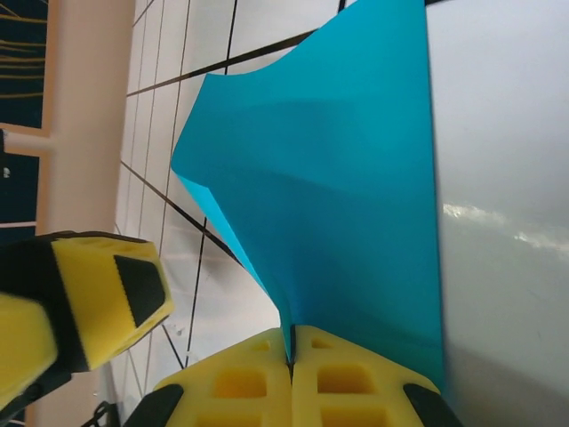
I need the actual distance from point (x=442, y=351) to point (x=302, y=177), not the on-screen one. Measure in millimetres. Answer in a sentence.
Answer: It's about 62 millimetres.
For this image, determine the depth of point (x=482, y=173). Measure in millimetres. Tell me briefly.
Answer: Close to 76 millimetres.
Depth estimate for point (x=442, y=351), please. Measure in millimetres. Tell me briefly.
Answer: 82 millimetres from the camera.
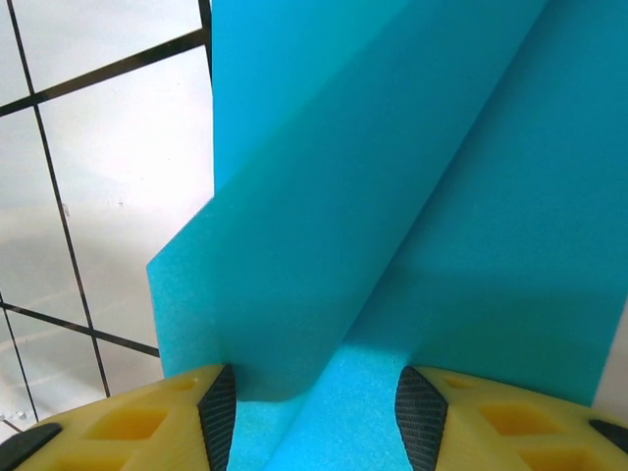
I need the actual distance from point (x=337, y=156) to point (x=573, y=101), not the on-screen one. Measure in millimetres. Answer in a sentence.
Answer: It's about 40 millimetres.
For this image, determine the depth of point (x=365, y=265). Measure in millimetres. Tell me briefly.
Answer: Close to 82 millimetres.
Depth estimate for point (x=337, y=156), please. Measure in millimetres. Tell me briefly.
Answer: 76 millimetres from the camera.
